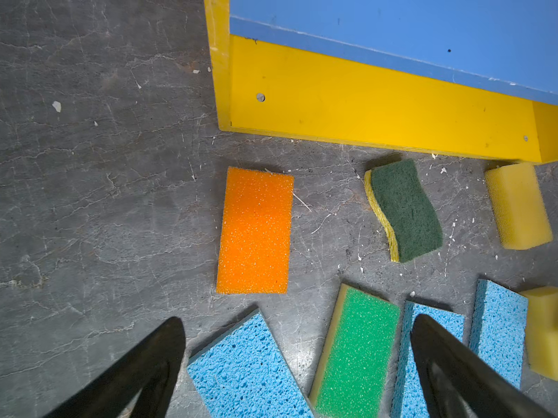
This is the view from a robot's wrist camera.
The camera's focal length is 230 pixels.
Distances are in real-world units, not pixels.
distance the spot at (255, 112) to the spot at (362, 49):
14 centimeters
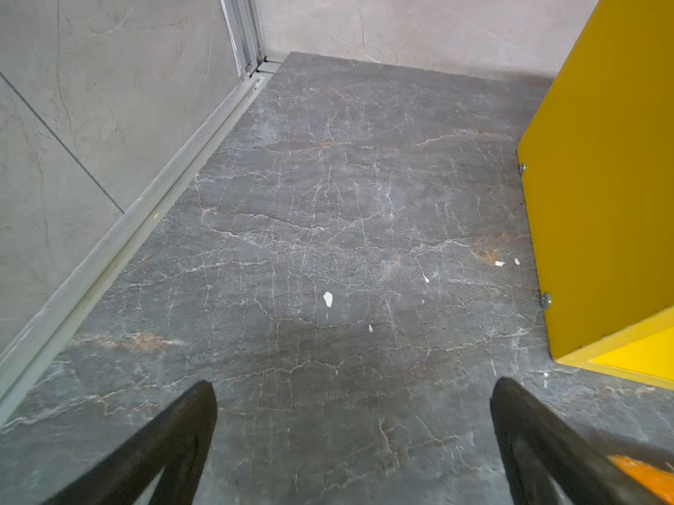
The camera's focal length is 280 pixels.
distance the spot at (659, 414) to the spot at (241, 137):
37 centimeters
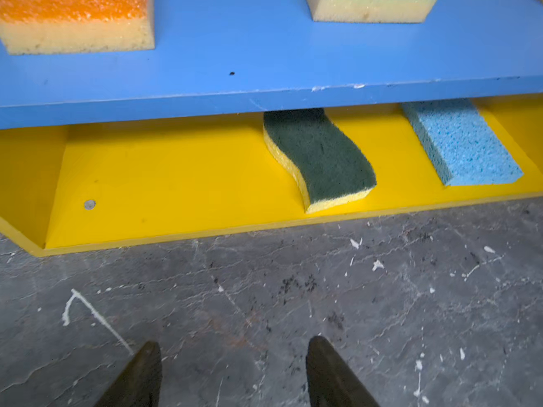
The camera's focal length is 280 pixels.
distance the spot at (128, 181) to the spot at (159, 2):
14 centimeters
